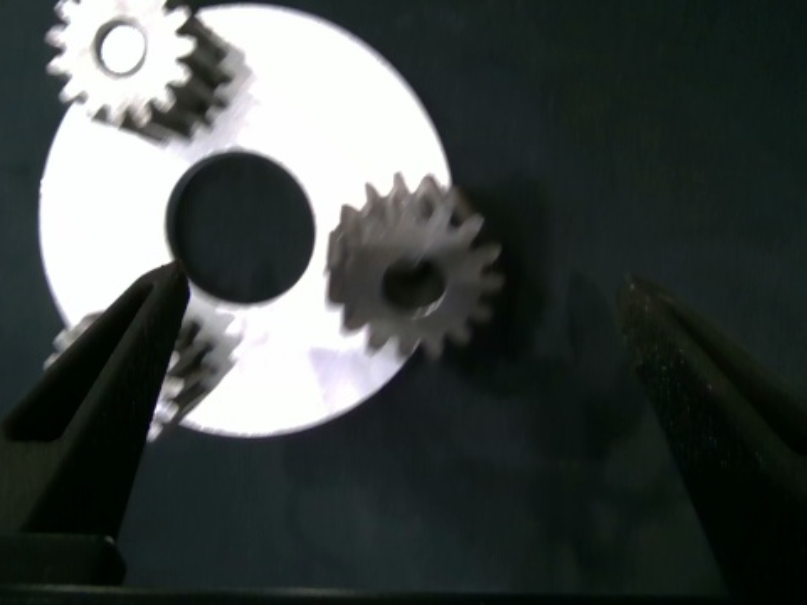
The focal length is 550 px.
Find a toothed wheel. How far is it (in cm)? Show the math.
Position in the image: (414, 283)
Edge pixels: (405, 354), (425, 178)
Size in pixels = √((425 - 405)² + (354 - 178)²) = 177 px
Real size ≈ 4.6 cm
Distance = focal length · real size / size in pixels = 550 · 4.6 / 177 = 14.3 cm
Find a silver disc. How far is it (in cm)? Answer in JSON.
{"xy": [325, 111], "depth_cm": 17.0}
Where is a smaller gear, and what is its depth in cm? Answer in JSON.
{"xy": [197, 368], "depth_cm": 17.3}
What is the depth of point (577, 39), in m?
0.167
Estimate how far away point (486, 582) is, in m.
0.193
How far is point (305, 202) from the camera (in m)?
0.179
